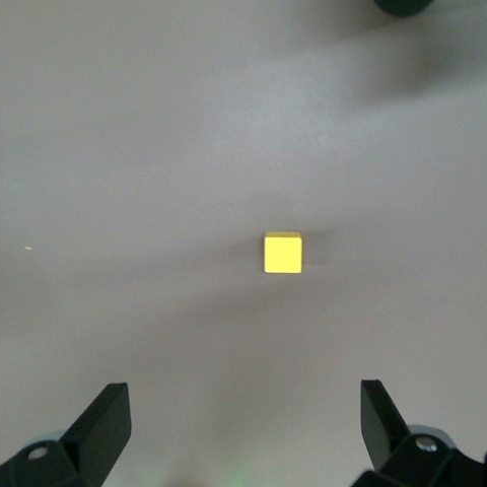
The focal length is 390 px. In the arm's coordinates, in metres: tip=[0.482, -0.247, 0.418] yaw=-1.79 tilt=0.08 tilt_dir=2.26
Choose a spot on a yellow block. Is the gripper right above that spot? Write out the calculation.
Yellow block: at (283, 246)
Spot straight below the gripper: (273, 240)
Error right in the picture: about 0.014 m
Error up in the picture: about -0.008 m
Picture right, in the arm's axes = (cos(yaw), sin(yaw)) = (cos(-1.79), sin(-1.79)) = (-0.217, -0.976)
Picture up, in the arm's axes = (-sin(yaw), cos(yaw)) = (0.976, -0.217)
Move = error right * picture right + error up * picture up = 0.014 * (-0.217, -0.976) + (-0.008) * (0.976, -0.217) = (-0.011, -0.012) m
New position = tip + move = (0.482, -0.247) + (-0.011, -0.012) = (0.471, -0.259) m
Distance to move = sqrt((-0.011)^2 + (-0.012)^2) = 0.016 m
Lined up (within 0.02 m)? 0.016 < 0.02, so yes
